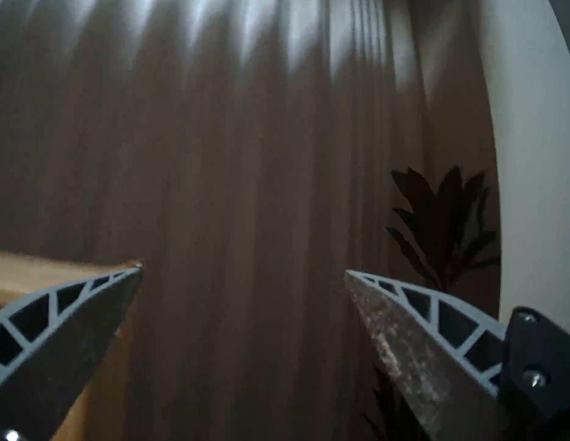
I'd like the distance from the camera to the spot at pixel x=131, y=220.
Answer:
955 mm.
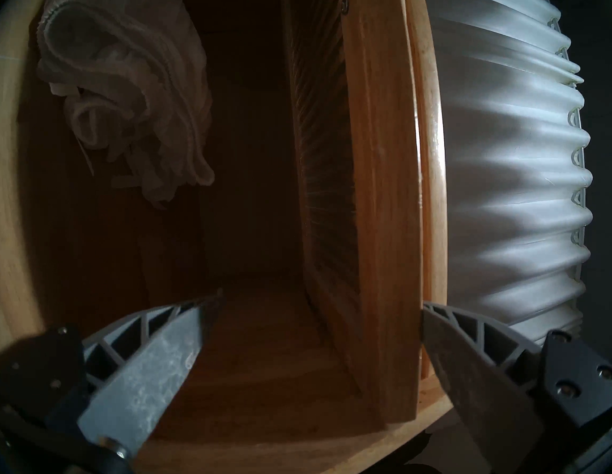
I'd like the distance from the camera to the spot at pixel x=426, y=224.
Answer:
128 mm.
